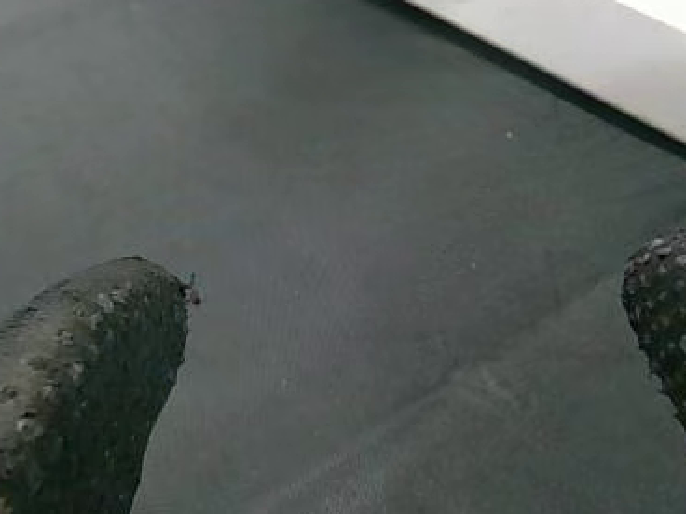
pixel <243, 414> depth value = 176 millimeters
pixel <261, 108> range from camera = 245 millimeters
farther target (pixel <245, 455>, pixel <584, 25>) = pixel <584, 25>
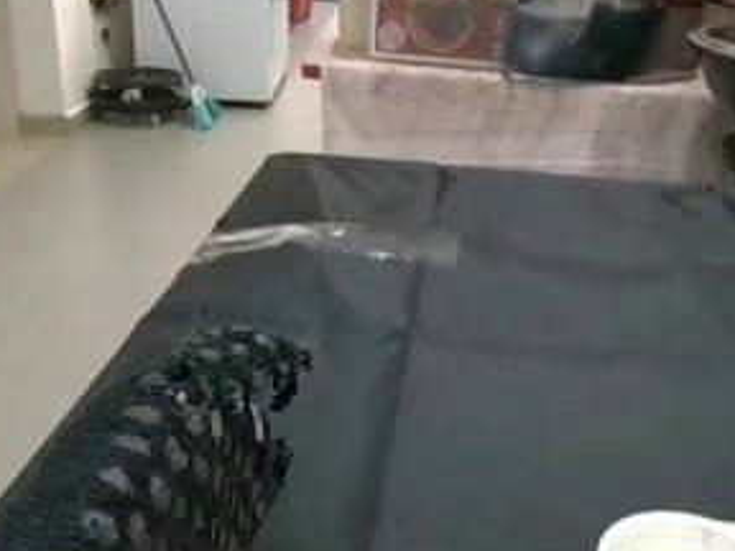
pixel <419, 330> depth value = 556 millimeters
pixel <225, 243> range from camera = 671 millimeters
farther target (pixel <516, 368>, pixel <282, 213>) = pixel <282, 213>
